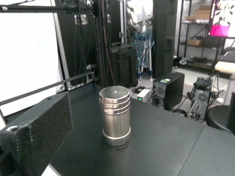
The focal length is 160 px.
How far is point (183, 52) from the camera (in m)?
3.309
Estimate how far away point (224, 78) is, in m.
2.598
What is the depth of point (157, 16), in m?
2.264
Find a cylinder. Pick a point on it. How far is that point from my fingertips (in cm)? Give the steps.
Where the fingertips would meet: at (146, 99), depth ≈ 11.2 cm
Cylinder: at (116, 114), depth ≈ 20.7 cm
Forward = object depth - fingertip depth = 20.7 - 11.2 = 9.5 cm
Right of the fingertips ≈ -3.2 cm
Down from the fingertips ≈ 2.7 cm
Distance = √(forward² + right² + down²) = √(9.5² + (-3.2)² + 2.7²) = 10.4 cm
